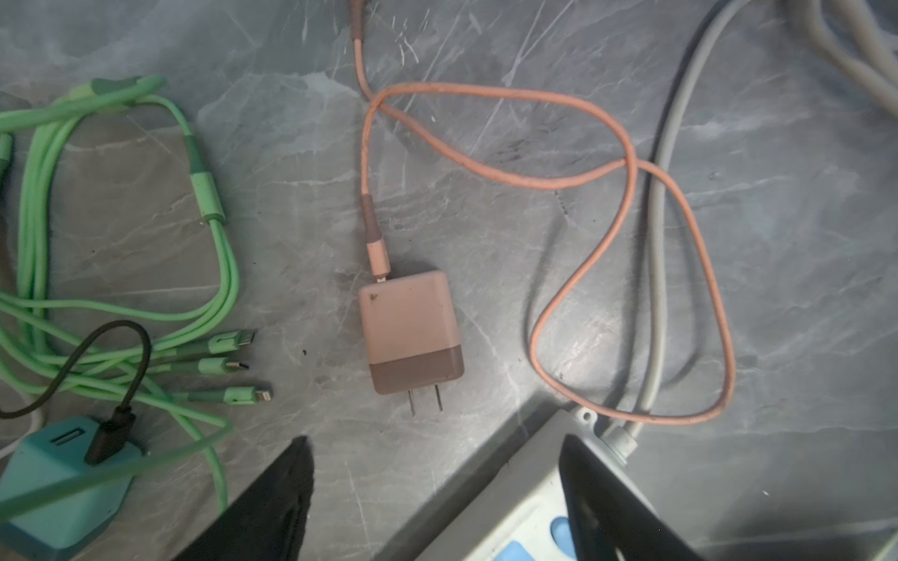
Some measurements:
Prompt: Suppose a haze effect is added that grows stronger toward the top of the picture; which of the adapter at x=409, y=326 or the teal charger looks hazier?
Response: the adapter

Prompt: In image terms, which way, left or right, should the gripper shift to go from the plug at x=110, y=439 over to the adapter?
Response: right

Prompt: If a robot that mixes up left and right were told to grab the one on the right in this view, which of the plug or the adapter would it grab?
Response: the plug

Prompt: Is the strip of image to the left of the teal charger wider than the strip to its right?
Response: no

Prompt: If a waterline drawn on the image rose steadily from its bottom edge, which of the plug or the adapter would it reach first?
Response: the plug

